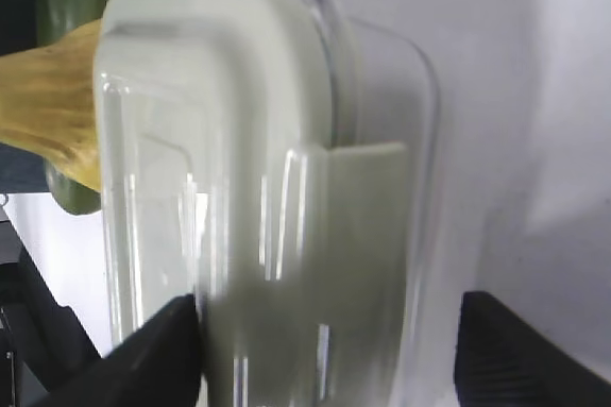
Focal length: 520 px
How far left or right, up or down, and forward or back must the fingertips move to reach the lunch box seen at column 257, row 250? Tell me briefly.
The fingertips need to go 1.3 cm to the left, 3.1 cm up and 1.9 cm back.

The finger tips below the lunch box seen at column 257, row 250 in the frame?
Yes.

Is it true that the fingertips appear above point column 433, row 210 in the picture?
No.

